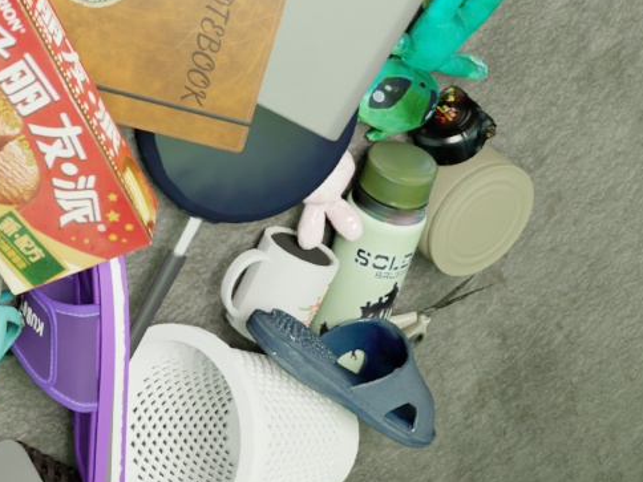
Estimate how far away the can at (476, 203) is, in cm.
119.1
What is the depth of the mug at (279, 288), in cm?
111.5
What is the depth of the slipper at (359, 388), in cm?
109.8
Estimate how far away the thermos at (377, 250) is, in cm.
115.2
